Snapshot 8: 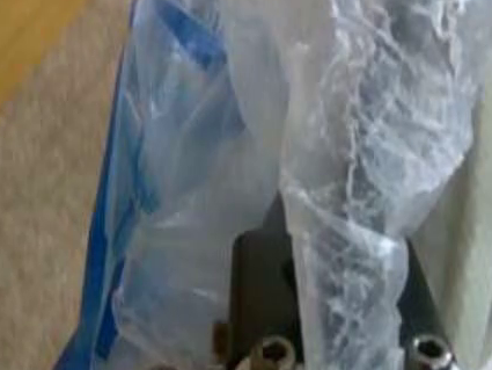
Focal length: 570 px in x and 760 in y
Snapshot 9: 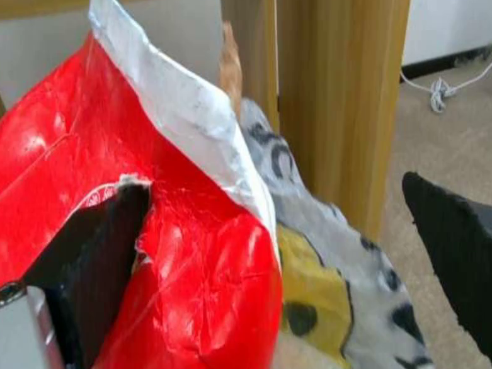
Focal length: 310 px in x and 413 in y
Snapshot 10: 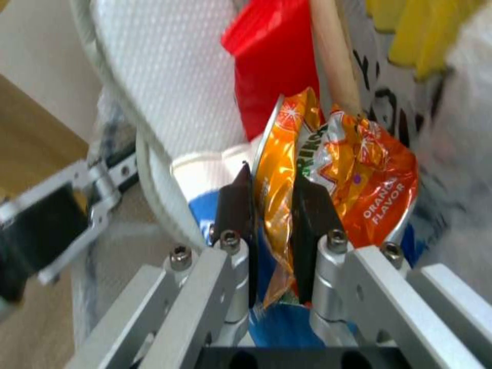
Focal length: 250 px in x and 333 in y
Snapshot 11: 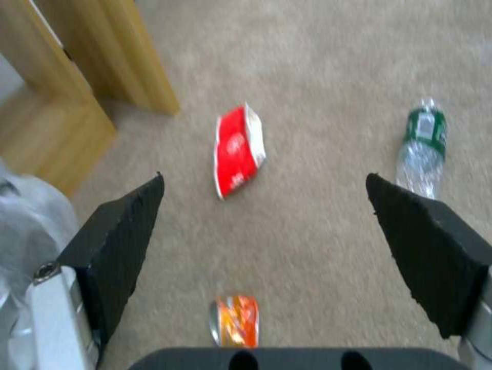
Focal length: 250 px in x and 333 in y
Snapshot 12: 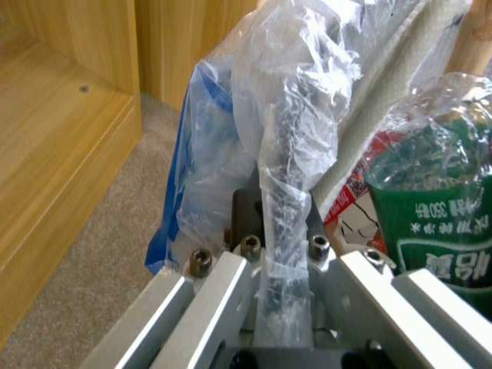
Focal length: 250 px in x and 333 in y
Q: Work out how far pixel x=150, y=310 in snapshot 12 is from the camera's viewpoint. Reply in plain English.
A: The range from the camera to pixel x=150, y=310 in snapshot 12 is 7.4 cm.
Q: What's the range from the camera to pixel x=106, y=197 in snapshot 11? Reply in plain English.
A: The camera depth at pixel x=106, y=197 in snapshot 11 is 61.1 cm.
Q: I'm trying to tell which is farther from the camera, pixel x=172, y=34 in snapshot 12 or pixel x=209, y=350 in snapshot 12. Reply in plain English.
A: When pixel x=172, y=34 in snapshot 12 and pixel x=209, y=350 in snapshot 12 are compared by camera distance, the farther is pixel x=172, y=34 in snapshot 12.
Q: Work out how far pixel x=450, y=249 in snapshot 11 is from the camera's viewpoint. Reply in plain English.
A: The depth of pixel x=450, y=249 in snapshot 11 is 7.6 cm.
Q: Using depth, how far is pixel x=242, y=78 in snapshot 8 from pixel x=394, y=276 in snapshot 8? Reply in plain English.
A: Pixel x=394, y=276 in snapshot 8 lies at a distance from pixel x=242, y=78 in snapshot 8 of about 5.9 cm.
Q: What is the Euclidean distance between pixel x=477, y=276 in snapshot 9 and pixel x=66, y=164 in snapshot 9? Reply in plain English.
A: Pixel x=477, y=276 in snapshot 9 and pixel x=66, y=164 in snapshot 9 sit about 14.0 cm from each other.
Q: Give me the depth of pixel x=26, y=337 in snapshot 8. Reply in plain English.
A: The z-distance from the camera to pixel x=26, y=337 in snapshot 8 is 39.3 cm.
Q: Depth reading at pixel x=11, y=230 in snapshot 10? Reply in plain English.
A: The camera sees pixel x=11, y=230 in snapshot 10 at a depth of 12.9 cm.
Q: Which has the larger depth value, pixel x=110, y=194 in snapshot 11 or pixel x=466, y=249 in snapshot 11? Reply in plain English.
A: Between pixel x=466, y=249 in snapshot 11 and pixel x=110, y=194 in snapshot 11, the one that lies farther from the camera is pixel x=110, y=194 in snapshot 11.
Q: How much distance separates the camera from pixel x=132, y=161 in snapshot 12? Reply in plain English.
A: From the lens, pixel x=132, y=161 in snapshot 12 is about 48.5 cm away.
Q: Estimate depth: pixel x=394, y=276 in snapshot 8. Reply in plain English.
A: The distance from the camera to pixel x=394, y=276 in snapshot 8 is 10.6 cm.
